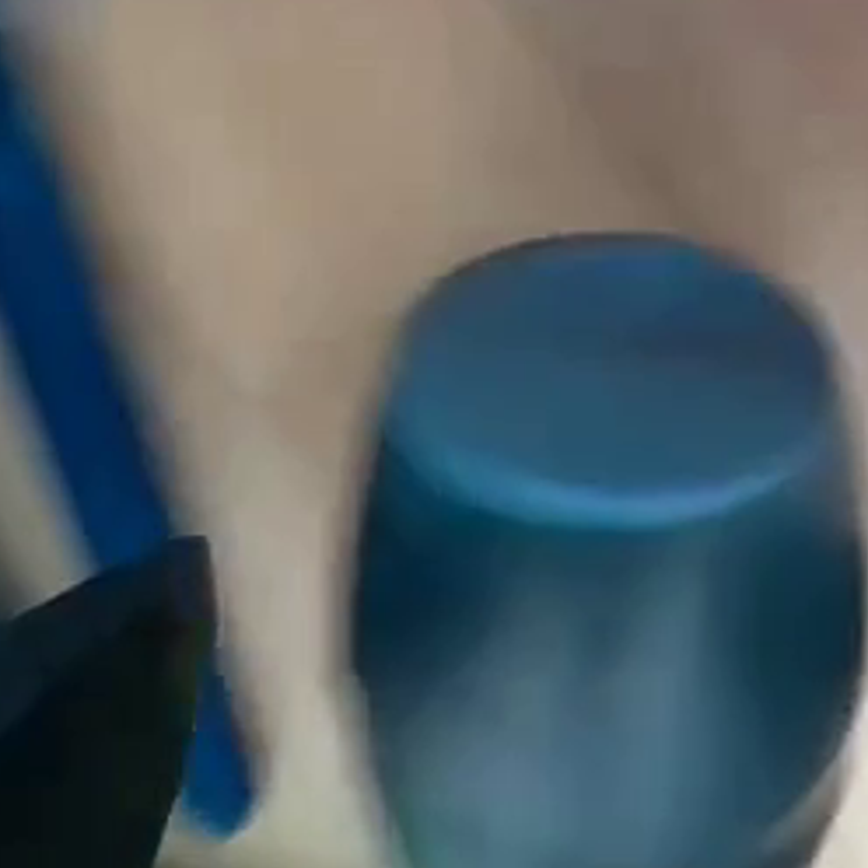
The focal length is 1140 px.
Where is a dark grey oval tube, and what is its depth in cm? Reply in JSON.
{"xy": [610, 544], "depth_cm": 8.9}
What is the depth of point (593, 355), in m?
0.10
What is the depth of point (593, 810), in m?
0.10
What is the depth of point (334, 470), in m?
0.12
